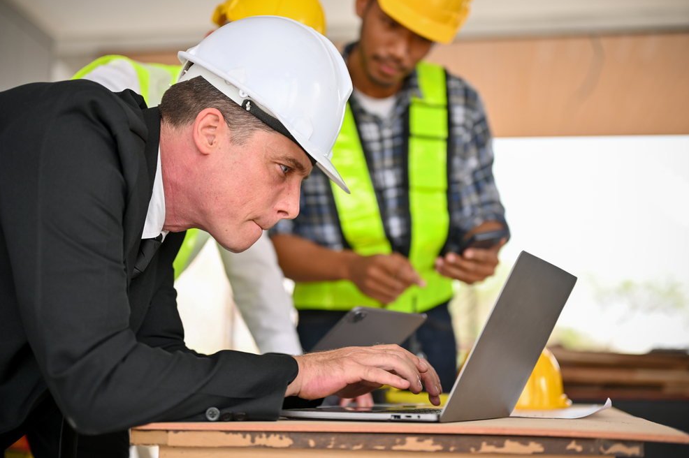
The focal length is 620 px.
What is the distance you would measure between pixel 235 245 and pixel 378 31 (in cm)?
161

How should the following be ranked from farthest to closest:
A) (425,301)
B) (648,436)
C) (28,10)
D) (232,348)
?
(232,348) > (28,10) > (425,301) > (648,436)

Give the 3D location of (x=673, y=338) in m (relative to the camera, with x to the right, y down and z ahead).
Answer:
(2.96, 0.99, 5.54)

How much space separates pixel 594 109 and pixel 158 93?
3889mm

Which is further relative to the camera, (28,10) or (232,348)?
(232,348)

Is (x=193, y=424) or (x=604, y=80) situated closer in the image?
(x=193, y=424)

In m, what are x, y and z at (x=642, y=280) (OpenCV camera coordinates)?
(2.78, 0.48, 5.76)

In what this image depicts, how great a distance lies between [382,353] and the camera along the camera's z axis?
1138mm

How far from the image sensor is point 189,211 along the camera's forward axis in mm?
1319

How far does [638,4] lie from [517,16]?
2.63 feet

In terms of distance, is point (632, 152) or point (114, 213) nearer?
point (114, 213)

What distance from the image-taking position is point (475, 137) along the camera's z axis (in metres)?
2.85

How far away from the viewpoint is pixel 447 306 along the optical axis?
2696mm

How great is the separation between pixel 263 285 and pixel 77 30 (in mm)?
3559

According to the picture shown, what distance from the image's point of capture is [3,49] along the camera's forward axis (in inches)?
160

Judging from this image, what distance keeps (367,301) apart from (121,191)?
165 cm

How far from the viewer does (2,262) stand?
1.07m

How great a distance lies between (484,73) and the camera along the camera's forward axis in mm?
4780

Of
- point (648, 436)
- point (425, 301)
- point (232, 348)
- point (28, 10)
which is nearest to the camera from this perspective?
point (648, 436)

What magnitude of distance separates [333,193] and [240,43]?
134 centimetres

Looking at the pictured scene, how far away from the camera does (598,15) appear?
14.3 ft

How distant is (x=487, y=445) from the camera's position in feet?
3.00

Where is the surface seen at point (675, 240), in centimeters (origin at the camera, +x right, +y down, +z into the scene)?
(299, 10, 559)
